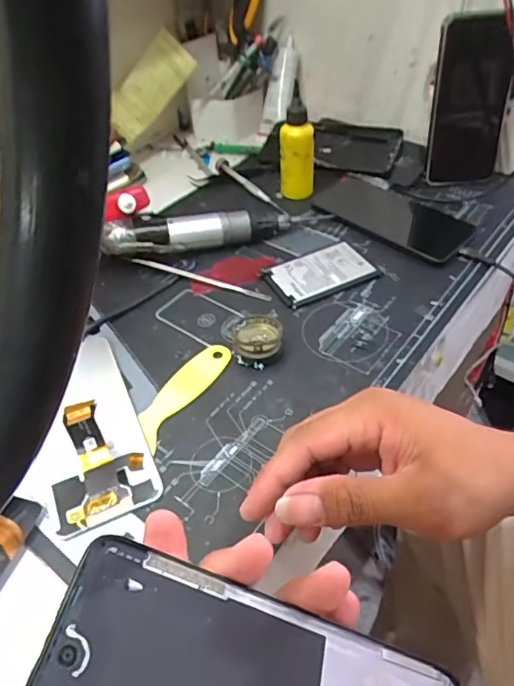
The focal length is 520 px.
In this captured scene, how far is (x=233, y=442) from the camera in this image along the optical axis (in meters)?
0.366

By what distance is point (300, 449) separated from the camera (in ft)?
0.862

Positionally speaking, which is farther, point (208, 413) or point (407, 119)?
point (407, 119)

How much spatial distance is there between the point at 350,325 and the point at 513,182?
0.918ft

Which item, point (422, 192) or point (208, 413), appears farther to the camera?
point (422, 192)

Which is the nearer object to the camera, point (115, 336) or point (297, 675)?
point (297, 675)

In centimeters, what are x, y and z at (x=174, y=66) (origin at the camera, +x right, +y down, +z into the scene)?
(-9.0, -30.2, 56.7)

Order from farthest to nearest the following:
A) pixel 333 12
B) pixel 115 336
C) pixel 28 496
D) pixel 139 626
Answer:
pixel 333 12, pixel 115 336, pixel 28 496, pixel 139 626

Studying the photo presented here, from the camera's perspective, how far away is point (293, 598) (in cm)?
19.7

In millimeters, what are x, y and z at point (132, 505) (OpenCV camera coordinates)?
(-80, 105, 334)

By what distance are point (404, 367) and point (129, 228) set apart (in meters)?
0.275

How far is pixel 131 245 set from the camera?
1.569ft

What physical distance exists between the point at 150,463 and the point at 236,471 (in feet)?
0.192

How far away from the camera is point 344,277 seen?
1.559 feet

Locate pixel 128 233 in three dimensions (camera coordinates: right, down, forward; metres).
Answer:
(-0.118, -0.101, 0.477)

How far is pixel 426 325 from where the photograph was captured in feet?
1.428

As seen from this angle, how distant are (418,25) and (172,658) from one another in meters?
0.539

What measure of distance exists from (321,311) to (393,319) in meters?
0.061

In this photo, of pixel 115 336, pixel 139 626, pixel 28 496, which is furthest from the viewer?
pixel 115 336

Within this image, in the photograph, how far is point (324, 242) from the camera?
52.4 centimetres

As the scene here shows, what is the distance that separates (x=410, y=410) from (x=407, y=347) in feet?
0.551

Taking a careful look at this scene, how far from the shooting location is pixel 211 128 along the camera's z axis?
0.671 m

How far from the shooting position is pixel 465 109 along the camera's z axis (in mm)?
827
